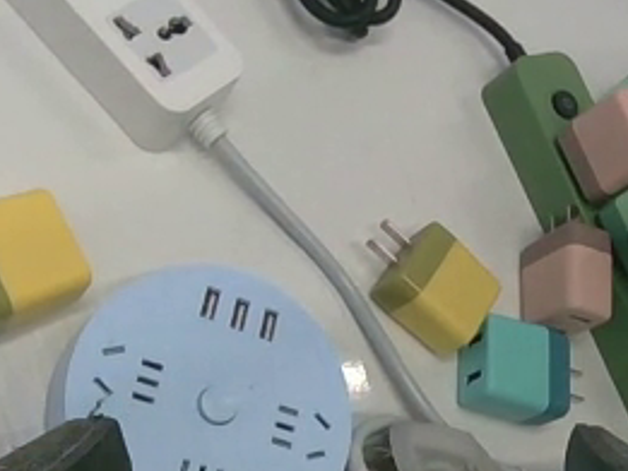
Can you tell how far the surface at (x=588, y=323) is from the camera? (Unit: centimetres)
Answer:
approximately 43.1 cm
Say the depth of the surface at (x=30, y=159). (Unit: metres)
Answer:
approximately 0.372 m
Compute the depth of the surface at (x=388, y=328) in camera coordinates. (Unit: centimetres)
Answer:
approximately 41.2 cm
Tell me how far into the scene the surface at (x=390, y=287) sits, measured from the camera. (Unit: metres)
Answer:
approximately 0.403 m
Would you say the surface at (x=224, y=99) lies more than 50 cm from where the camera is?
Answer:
no
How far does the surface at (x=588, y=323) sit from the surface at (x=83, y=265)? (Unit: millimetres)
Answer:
approximately 230 mm
